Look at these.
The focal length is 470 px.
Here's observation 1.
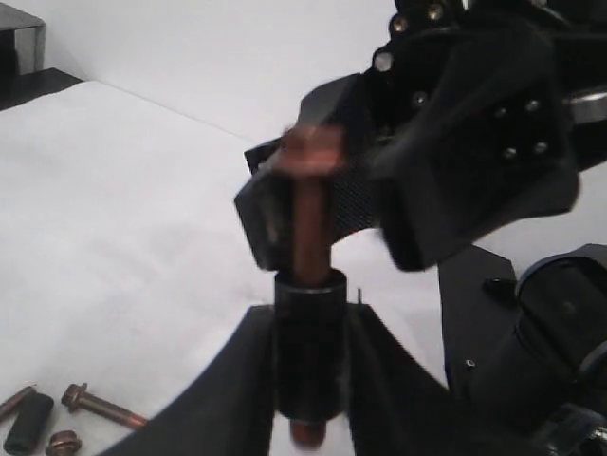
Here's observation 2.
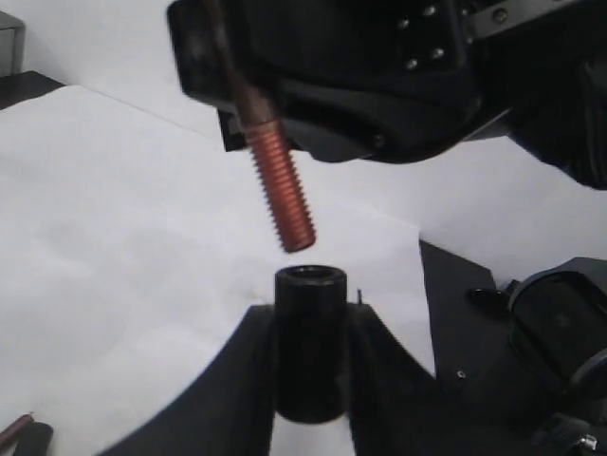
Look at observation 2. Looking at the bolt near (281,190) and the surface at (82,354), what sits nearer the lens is the bolt near (281,190).
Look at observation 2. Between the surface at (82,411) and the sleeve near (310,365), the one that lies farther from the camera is the surface at (82,411).
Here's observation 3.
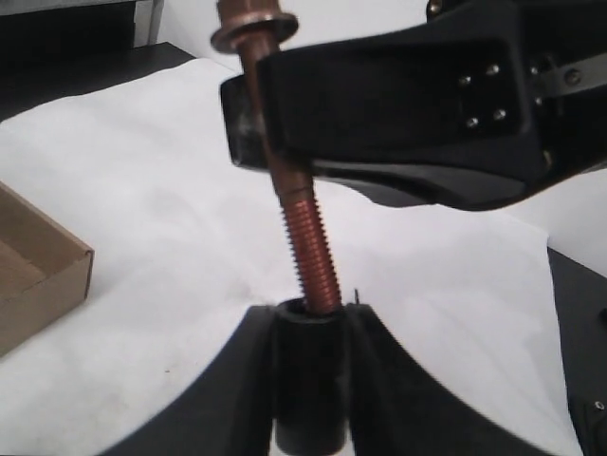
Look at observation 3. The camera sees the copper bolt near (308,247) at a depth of 10.5 cm.
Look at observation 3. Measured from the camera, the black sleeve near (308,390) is 10.1 cm away.
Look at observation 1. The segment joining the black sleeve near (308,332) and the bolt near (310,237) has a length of 2.1 cm.
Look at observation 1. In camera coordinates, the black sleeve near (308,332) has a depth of 10.1 cm.
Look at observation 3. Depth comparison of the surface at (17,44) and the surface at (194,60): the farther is the surface at (194,60).
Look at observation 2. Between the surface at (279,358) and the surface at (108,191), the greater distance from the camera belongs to the surface at (108,191).
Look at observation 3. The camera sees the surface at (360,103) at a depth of 10.8 cm.
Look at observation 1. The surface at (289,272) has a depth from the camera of 10.7 cm.
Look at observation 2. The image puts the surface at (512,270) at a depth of 65.9 cm.
